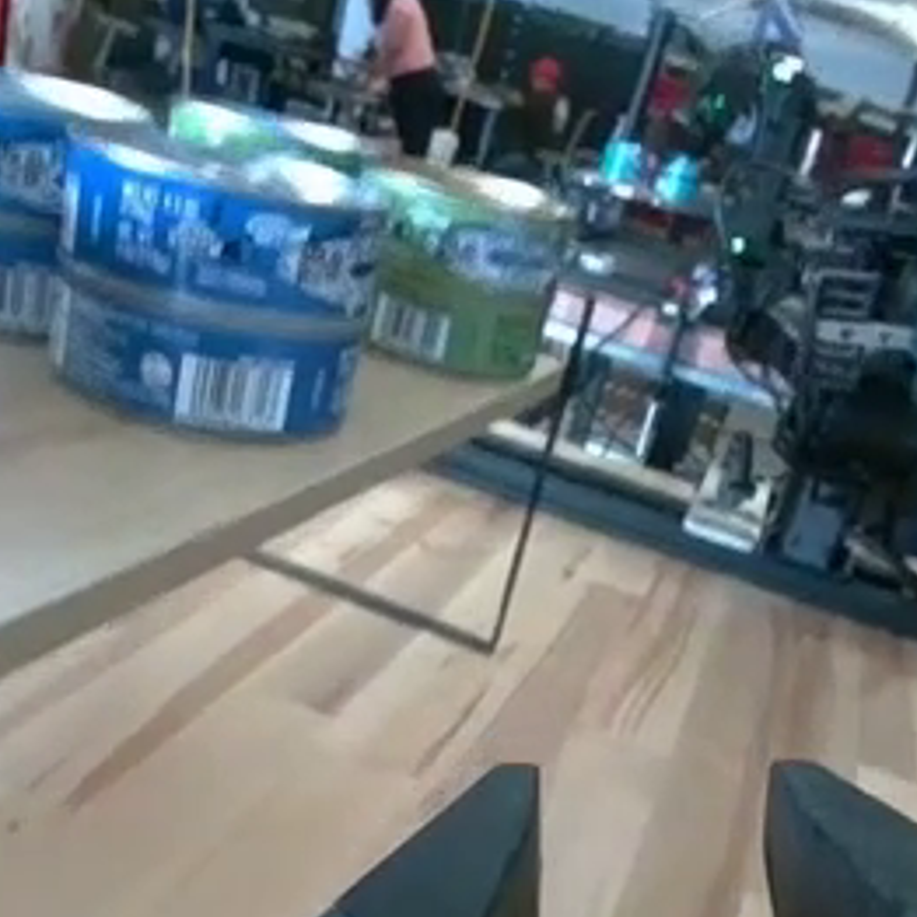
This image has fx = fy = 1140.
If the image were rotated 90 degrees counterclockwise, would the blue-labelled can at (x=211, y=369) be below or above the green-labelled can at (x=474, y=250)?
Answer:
below
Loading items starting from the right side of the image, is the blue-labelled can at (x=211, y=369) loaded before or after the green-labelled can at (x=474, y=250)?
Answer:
after
